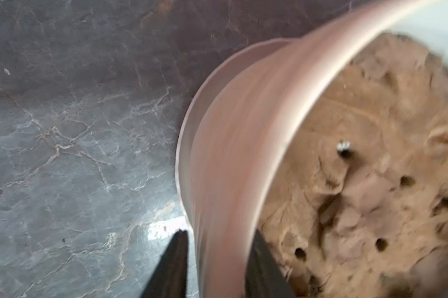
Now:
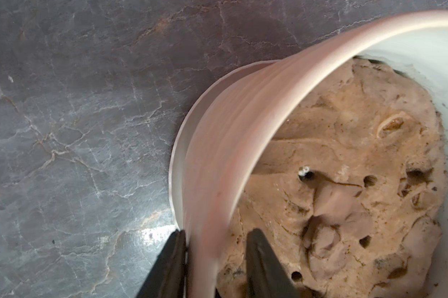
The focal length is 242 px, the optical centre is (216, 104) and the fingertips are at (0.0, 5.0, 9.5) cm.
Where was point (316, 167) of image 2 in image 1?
[357, 146]
